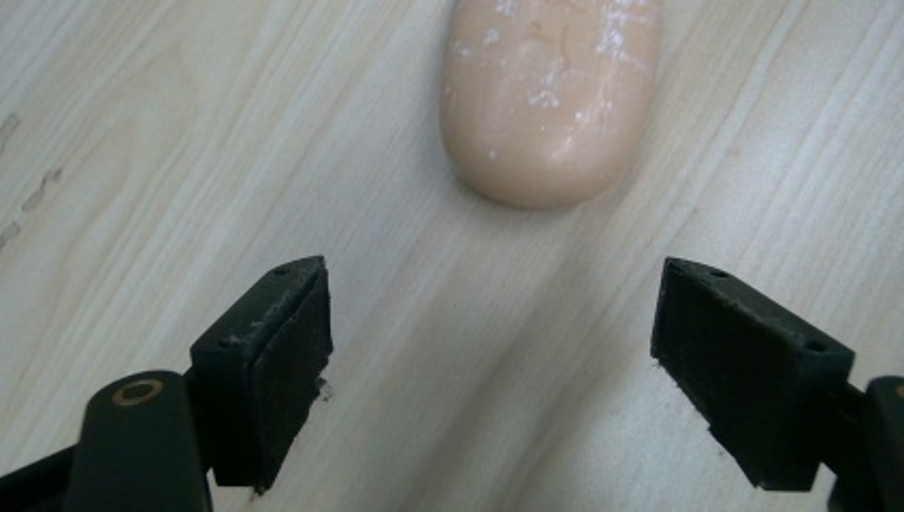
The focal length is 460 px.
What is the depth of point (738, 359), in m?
0.074
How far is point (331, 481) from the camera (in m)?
0.137
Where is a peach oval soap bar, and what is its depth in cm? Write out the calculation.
Position in the image: (551, 58)
Edge pixels: (442, 103), (649, 103)
Size in the image = 649 - 442 = 207 px
Real size ~ 5.5 cm
Distance = focal length * real size / size in the image = 460 * 5.5 / 207 = 12.2 cm
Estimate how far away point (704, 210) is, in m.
0.137
